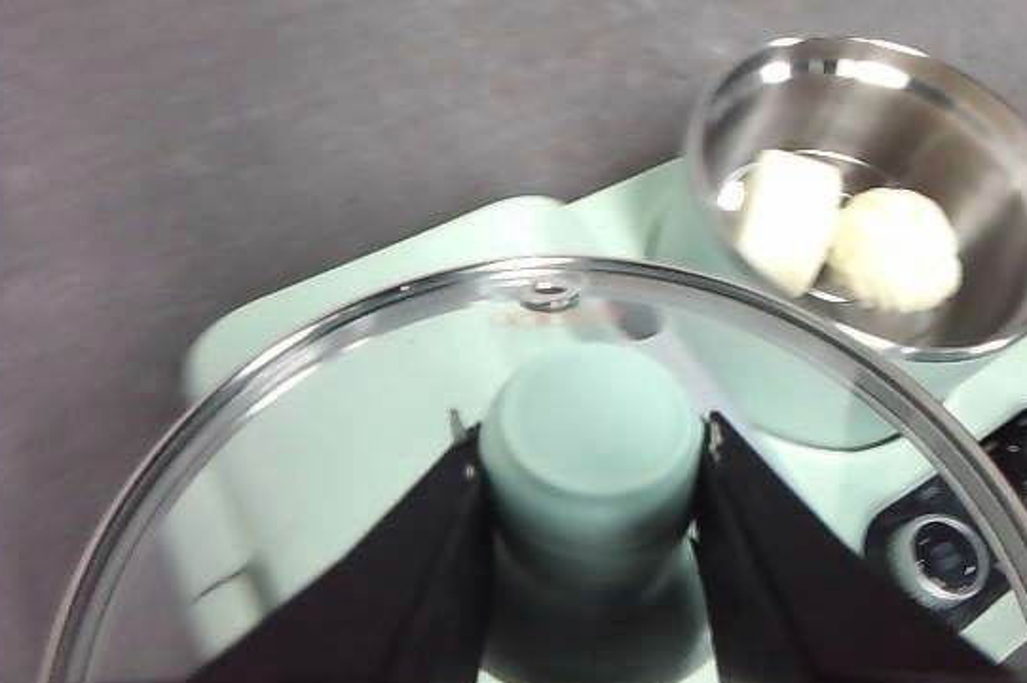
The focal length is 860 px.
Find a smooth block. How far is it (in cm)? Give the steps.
Pixel: (790, 213)
Edge pixels: (739, 212), (834, 234)
Apparent size = sqrt((834 - 739)^2 + (234 - 212)^2) = 98 px
Actual size ≈ 4.0 cm
Depth = focal length * actual size / apparent size = 860 * 4.0 / 98 = 35.1 cm
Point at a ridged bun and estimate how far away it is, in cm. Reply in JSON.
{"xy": [898, 247], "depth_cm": 35.4}
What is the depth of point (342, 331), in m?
0.17
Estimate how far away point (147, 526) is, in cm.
14.1
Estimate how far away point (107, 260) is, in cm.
42.6
